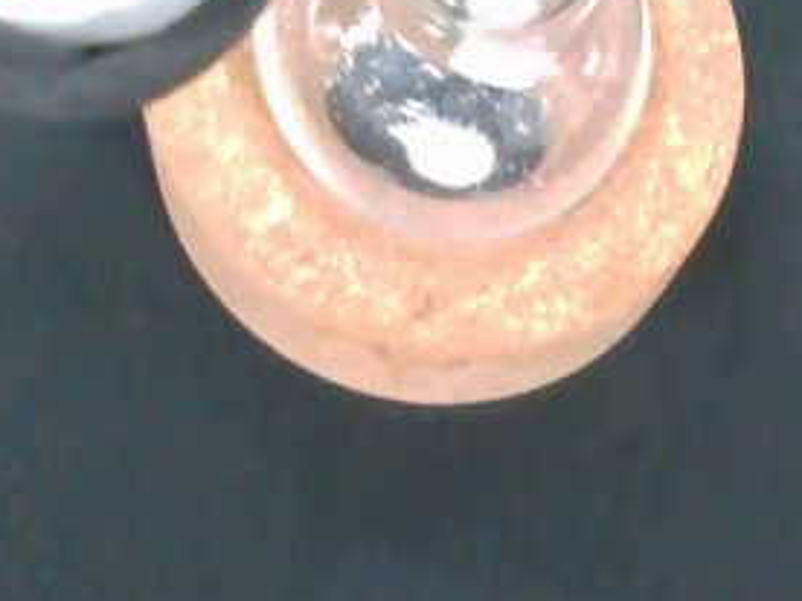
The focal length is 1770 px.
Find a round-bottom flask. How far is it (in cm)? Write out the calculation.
Position in the image: (454, 33)
Edges: (257, 53), (649, 53)
Apparent size = 649 − 257 = 392 px
True size ≈ 4.9 cm
Depth = focal length × true size / apparent size = 1770 × 4.9 / 392 = 22.1 cm
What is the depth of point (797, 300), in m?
0.27
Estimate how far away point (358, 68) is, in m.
0.22
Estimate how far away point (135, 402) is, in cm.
24.4
